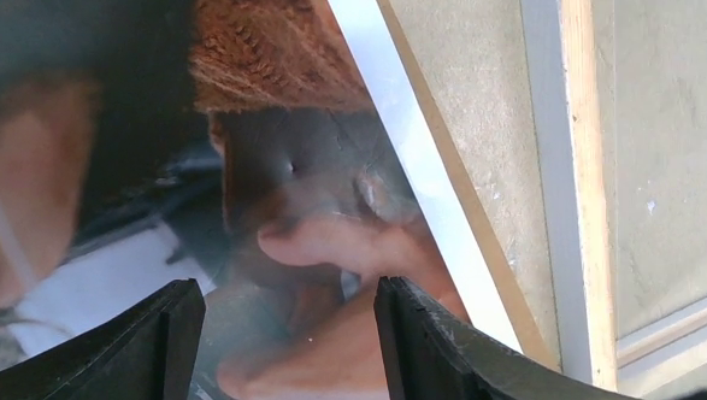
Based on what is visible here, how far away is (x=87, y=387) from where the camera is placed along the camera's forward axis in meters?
0.073

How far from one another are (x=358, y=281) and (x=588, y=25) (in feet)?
0.432

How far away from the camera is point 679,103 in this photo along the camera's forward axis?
25.3cm

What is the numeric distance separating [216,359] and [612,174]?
0.642 feet

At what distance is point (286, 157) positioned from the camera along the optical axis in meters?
0.185

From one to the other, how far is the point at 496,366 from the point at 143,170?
0.131 meters

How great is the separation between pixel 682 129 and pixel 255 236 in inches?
8.31

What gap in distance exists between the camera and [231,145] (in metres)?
0.177

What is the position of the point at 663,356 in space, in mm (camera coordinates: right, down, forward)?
(157, 79, 272)

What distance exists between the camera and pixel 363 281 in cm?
21.1

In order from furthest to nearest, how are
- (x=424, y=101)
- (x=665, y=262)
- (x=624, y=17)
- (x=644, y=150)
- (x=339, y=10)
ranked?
(x=665, y=262), (x=644, y=150), (x=624, y=17), (x=424, y=101), (x=339, y=10)

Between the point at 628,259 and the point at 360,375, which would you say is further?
the point at 628,259

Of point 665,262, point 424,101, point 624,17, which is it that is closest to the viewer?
point 424,101

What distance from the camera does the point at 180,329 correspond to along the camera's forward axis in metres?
0.122

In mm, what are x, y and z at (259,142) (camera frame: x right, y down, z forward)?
(-33, -20, 181)

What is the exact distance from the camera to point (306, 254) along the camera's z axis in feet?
0.651

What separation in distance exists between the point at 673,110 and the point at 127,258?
0.821ft

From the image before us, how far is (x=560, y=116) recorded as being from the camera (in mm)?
212

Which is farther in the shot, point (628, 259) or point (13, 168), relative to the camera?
point (628, 259)

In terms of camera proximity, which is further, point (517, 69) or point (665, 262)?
point (665, 262)

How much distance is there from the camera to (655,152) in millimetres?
255

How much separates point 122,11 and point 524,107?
0.160 meters

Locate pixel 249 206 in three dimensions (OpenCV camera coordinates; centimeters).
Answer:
(-3.8, 0.2, 18.5)
